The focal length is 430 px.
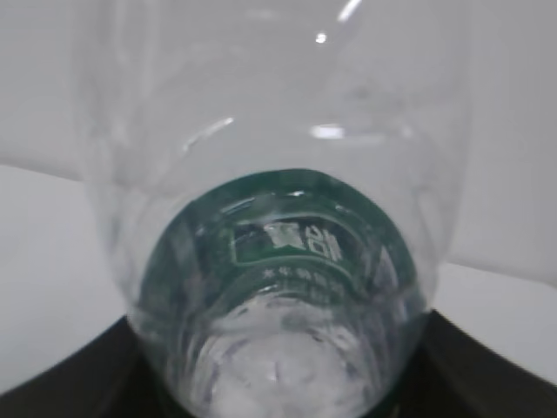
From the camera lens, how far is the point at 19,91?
53.0 centimetres

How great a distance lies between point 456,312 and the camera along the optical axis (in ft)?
1.486

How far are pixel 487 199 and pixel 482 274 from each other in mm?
98

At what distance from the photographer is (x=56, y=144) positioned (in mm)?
572

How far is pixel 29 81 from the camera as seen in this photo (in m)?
0.516

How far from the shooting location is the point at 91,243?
490 millimetres

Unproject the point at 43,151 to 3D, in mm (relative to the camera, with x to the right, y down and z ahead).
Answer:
(-321, -56, 582)

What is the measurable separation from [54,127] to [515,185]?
1.841 feet

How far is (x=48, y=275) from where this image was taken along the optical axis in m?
0.437

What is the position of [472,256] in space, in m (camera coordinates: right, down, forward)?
(0.228, 0.075, 0.511)

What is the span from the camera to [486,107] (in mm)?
431

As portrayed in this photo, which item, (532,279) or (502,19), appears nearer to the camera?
(502,19)

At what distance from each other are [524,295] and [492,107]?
0.218 m

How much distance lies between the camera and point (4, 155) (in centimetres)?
59.9

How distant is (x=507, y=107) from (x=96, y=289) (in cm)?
44.9

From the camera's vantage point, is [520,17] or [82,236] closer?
[520,17]

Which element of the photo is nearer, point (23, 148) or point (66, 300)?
point (66, 300)

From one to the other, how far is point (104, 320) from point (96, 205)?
0.186 m

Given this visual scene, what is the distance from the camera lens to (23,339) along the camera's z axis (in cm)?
36.6

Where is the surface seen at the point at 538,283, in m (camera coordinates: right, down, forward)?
(0.304, 0.106, 0.507)

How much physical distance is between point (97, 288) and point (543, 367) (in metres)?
0.433
